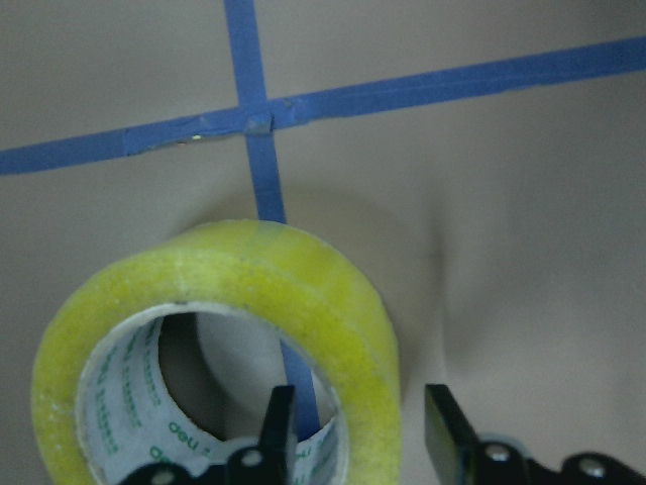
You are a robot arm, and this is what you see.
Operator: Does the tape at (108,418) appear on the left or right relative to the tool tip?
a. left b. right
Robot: a
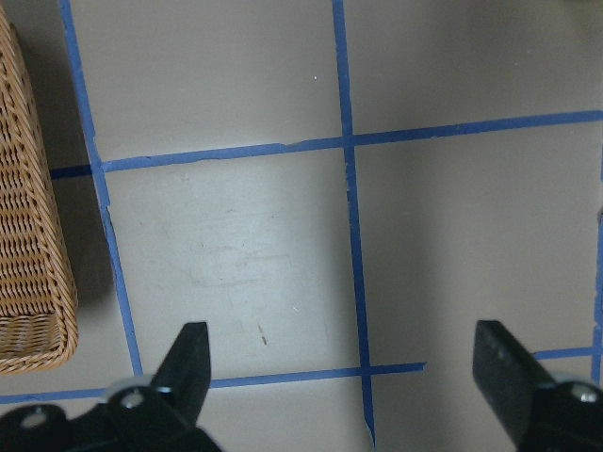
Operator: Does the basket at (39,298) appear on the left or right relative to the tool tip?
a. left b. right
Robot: a
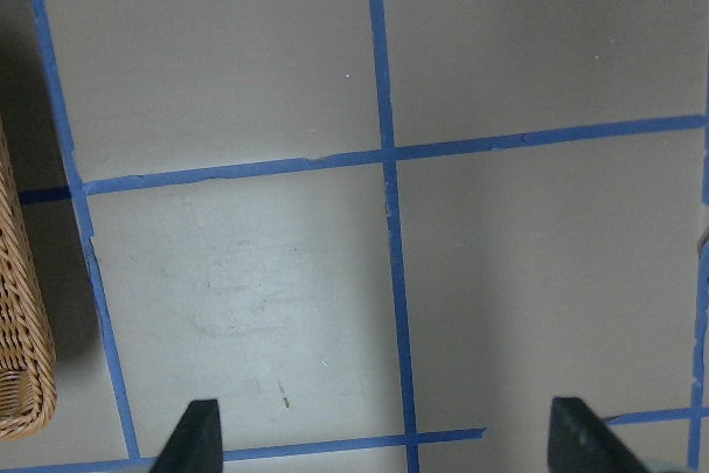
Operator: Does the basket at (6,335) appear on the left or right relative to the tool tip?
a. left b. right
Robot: a
